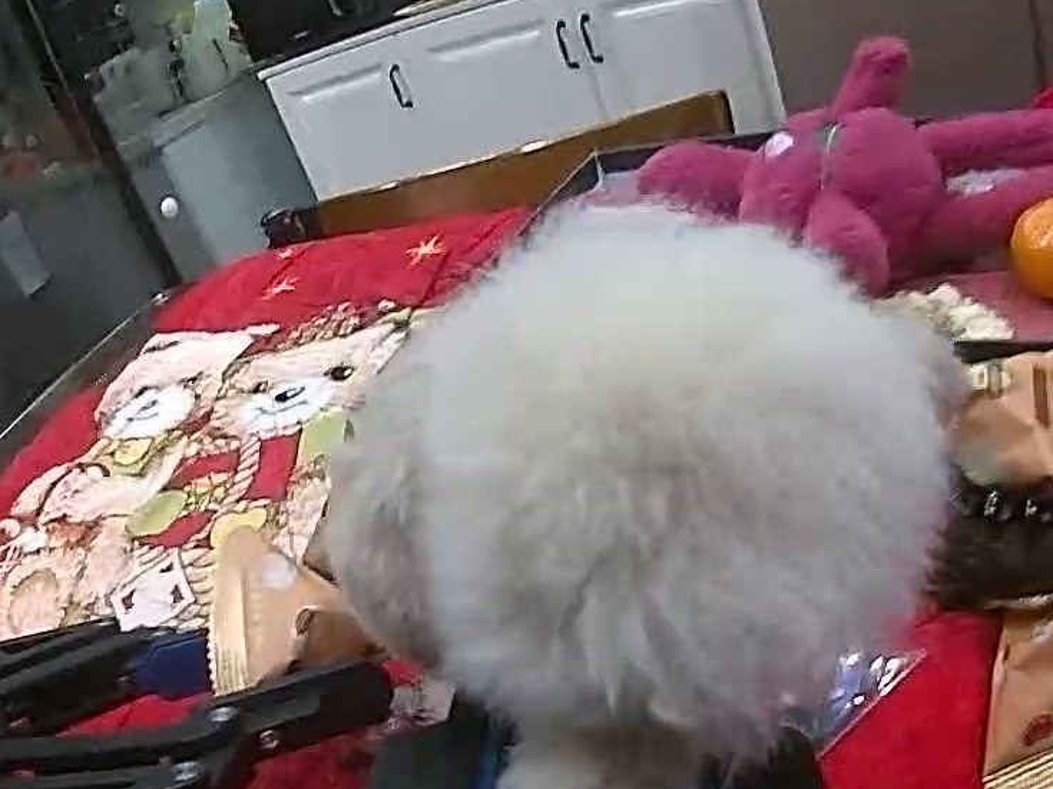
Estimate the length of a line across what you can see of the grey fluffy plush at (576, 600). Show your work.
True span ~ 5.8 cm
Endpoints: (353, 433), (769, 745)
Span in the image = sqrt((769 - 353)**2 + (745 - 433)**2) = 520 px
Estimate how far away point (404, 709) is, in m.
0.234
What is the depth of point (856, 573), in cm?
8.4
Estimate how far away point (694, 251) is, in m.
0.098
